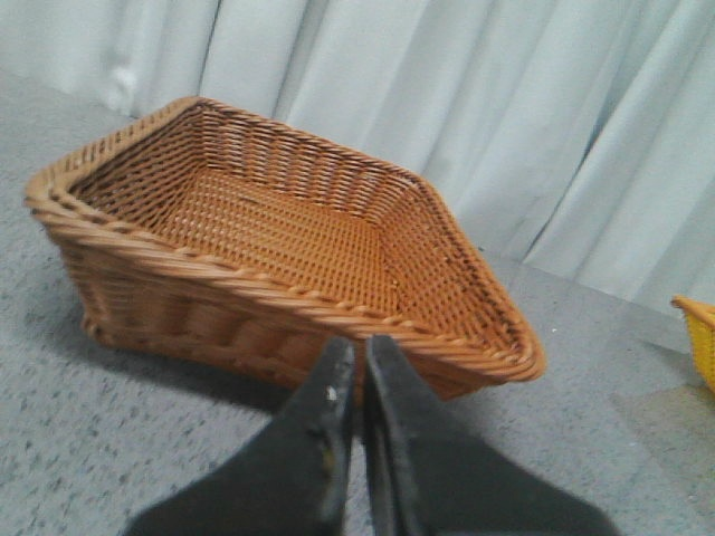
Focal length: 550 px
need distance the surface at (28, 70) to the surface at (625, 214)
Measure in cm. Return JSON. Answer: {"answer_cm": 68.9}
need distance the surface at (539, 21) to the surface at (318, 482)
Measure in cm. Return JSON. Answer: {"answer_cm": 61.5}
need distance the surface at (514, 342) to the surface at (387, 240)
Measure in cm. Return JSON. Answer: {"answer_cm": 22.3}
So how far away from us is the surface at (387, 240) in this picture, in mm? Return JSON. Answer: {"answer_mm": 484}
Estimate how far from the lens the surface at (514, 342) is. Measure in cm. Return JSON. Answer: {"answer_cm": 27.4}
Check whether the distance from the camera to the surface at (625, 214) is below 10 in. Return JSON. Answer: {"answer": false}
